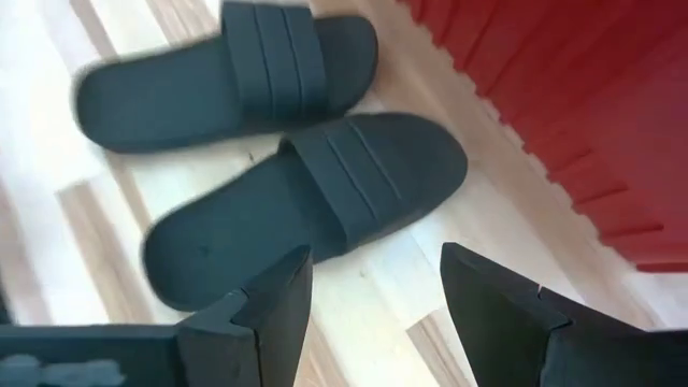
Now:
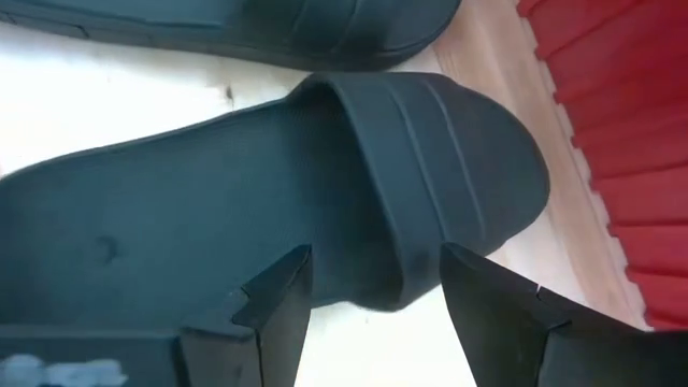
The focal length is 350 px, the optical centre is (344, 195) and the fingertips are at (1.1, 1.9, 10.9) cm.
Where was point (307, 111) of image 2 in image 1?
[290, 156]
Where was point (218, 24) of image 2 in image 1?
[229, 127]
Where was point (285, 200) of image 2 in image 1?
[289, 209]
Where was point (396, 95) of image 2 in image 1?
[329, 138]
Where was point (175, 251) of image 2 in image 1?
[237, 246]
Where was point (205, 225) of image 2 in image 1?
[249, 230]
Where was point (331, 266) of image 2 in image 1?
[320, 239]
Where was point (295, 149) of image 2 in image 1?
[288, 178]
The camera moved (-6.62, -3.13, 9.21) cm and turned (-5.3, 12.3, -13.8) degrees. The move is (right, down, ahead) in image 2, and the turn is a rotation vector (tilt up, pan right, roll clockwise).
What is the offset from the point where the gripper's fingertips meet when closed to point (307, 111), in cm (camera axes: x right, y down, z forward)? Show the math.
In image 1: (290, 156)
Lens distortion: small
With the camera's turn undone = (290, 156) rotated by (5.3, -12.3, 13.8) degrees = (224, 98)
Parallax in x = 224 - 307 = -83 px
Pixels from centre = 224 - 344 = -120 px
Depth = (focal length × move right - pixels from centre × move ahead) / parallax = (350 × (-6.62) - (-120) × 9.21) / (-83) = (-2317 - (-1105.2)) / (-83) = -1211.8 / (-83) = 14.6 cm
Right of the camera = (x - centre x) × depth / focal length = (307 - 344) × 14.6 / 350 = -1.5 cm
Down from the camera = (y - centre y) × depth / focal length = (111 - 195) × 14.6 / 350 = -3.5 cm
Offset = (right, down, depth) - fingertips = (-1.5, -3.5, 14.6) - (1.1, 1.9, 10.9) = (-2.6, -5.4, 3.7) cm
Between the fingers? no
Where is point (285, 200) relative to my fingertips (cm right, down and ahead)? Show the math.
In image 1: (289, 209)
Lens distortion: small
With the camera's turn undone = (289, 209) rotated by (5.3, -12.3, 13.8) degrees = (211, 153)
Parallax in x = 211 - 285 = -74 px
Pixels from centre = 211 - 344 = -133 px
Depth = (focal length × move right - pixels from centre × move ahead) / parallax = (350 × (-6.62) - (-133) × 9.21) / (-74) = (-2317 - (-1224.93)) / (-74) = -1092.07 / (-74) = 14.8 cm
Right of the camera = (x - centre x) × depth / focal length = (285 - 344) × 14.8 / 350 = -2.5 cm
Down from the camera = (y - centre y) × depth / focal length = (200 - 195) × 14.8 / 350 = 0.2 cm
Offset = (right, down, depth) - fingertips = (-2.5, 0.2, 14.8) - (1.1, 1.9, 10.9) = (-3.6, -1.7, 3.9) cm
Between the fingers? no
